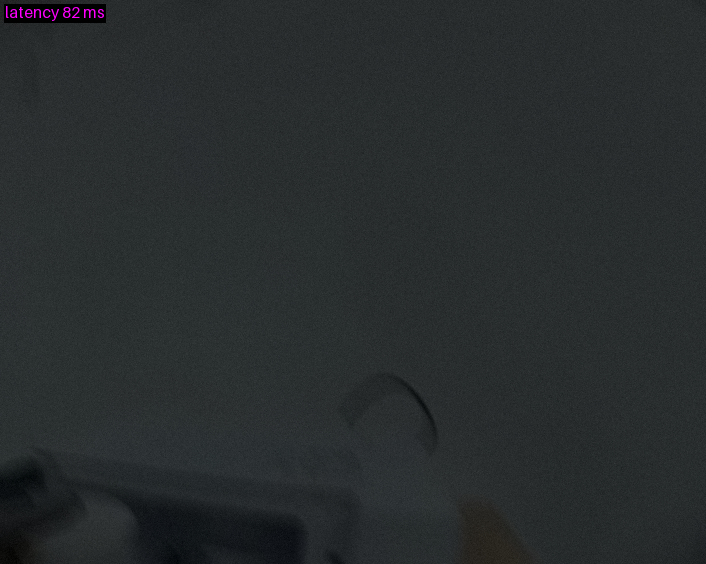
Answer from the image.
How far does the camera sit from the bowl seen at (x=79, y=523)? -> roughly 17.6 cm
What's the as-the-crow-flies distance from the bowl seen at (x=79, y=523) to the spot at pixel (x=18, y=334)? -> roughly 99.3 cm
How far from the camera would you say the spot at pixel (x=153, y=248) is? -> roughly 83.1 cm
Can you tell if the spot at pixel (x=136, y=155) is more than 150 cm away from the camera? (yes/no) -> no
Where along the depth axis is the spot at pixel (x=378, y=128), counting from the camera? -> roughly 88.6 cm
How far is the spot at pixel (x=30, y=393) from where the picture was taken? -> roughly 76.0 cm
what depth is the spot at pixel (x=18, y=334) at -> roughly 78.2 cm
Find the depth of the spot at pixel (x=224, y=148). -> roughly 87.0 cm
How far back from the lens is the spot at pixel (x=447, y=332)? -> roughly 82.6 cm
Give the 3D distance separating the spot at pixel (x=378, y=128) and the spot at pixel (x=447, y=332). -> roughly 46.6 cm
